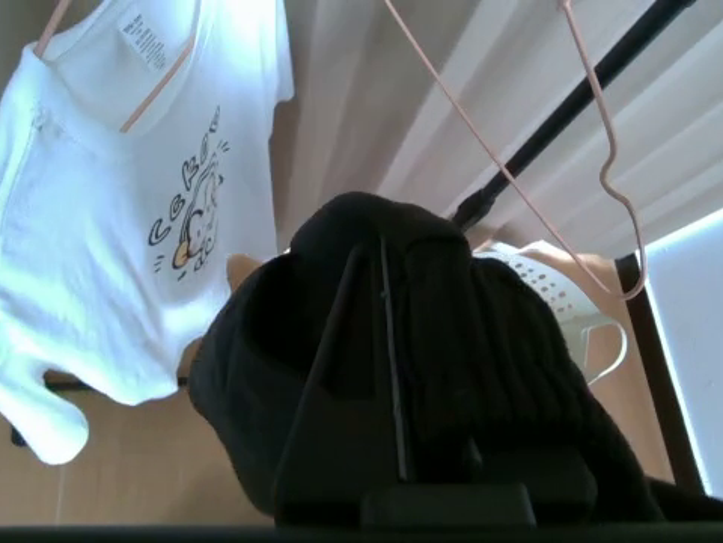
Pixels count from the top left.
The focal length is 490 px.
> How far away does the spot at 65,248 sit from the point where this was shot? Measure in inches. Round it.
13 in
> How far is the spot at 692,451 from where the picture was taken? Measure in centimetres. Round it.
143 cm
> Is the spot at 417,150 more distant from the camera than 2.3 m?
no
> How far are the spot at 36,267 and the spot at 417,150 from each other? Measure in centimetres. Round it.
79 cm
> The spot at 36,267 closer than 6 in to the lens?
no
